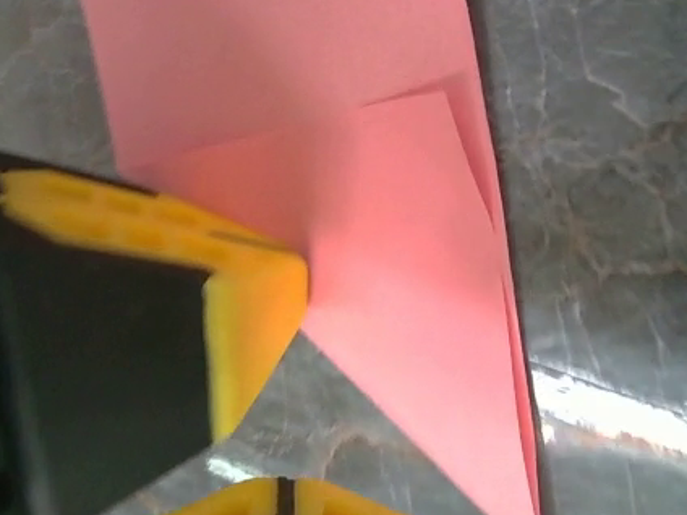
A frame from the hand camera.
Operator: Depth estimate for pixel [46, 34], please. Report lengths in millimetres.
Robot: About 163 millimetres.
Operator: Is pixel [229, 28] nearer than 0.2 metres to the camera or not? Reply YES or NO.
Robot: YES.
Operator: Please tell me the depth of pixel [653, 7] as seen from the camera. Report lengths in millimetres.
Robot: About 98 millimetres.
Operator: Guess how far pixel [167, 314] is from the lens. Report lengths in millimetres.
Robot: About 102 millimetres.
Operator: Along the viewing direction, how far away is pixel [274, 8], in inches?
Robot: About 5.1 inches.
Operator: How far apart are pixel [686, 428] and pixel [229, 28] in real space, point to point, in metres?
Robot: About 0.117 metres.
